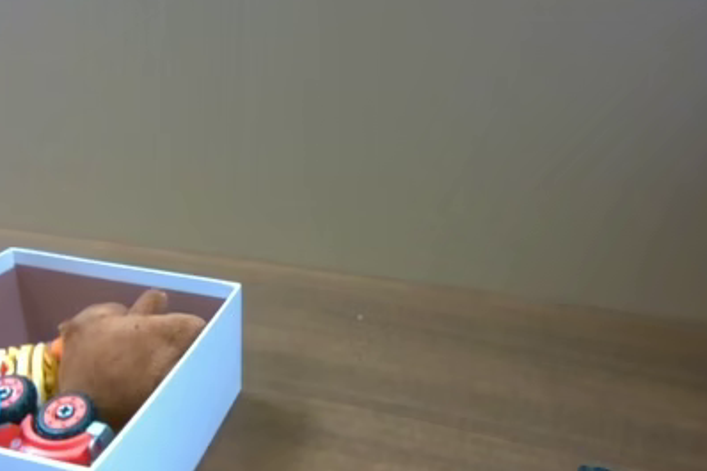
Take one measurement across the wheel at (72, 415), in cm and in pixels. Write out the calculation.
True span ≈ 3.0 cm
Endpoints: (38, 415), (93, 415)
Span in the image = 93 − 38 = 55 px
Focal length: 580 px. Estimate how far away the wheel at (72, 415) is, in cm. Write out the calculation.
Distance from the camera = focal length × true span ÷ span in the image = 580 × 3.0 ÷ 55 = 31.6 cm
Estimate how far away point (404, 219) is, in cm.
60.3
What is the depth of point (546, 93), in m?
0.519
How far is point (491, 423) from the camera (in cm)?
41.7
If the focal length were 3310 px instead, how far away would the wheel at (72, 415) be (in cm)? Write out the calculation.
Distance from the camera = focal length × true span ÷ span in the image = 3310 × 3.0 ÷ 55 = 180.5 cm
